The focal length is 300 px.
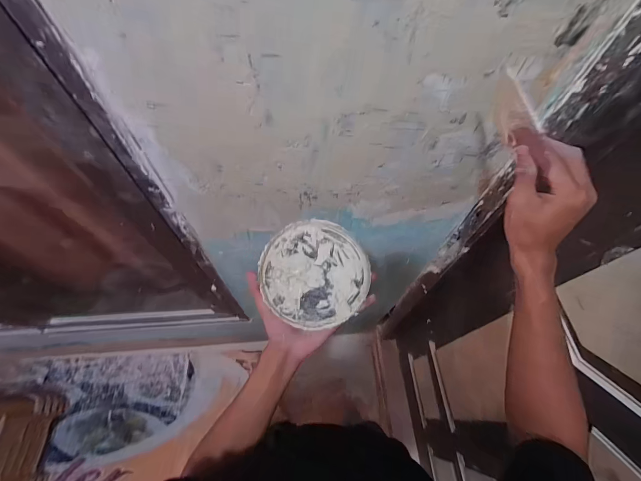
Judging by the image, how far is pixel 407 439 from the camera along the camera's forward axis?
1251 millimetres

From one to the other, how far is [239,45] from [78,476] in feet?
5.37

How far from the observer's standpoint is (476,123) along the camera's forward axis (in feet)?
1.38

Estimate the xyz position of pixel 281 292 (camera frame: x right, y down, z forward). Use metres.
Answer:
(-0.053, 0.070, 0.405)

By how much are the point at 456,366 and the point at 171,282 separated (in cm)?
145.2

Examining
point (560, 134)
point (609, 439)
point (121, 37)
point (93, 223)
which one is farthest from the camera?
point (93, 223)

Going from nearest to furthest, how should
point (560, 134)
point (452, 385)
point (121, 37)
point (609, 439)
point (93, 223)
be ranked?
1. point (121, 37)
2. point (560, 134)
3. point (609, 439)
4. point (452, 385)
5. point (93, 223)

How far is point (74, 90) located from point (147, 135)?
3.31 inches

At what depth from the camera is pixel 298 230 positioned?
17.29 inches

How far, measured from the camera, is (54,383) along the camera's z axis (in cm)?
130.1

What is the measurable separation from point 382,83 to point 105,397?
164.2 cm

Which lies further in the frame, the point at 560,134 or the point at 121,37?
the point at 560,134

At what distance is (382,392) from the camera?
136.1cm

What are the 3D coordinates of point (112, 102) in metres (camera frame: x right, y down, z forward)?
(-0.250, -0.166, 0.359)

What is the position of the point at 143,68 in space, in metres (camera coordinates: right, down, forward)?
(-0.196, -0.190, 0.331)

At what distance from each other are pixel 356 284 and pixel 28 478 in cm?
153.1

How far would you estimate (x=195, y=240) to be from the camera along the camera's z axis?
64.3 cm

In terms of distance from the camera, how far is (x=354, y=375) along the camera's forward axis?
141.4cm

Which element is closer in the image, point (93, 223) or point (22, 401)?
point (22, 401)

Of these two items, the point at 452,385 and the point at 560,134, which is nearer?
the point at 560,134

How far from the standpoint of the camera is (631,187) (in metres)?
0.39

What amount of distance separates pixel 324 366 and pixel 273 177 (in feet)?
3.85

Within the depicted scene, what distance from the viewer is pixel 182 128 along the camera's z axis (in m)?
0.40
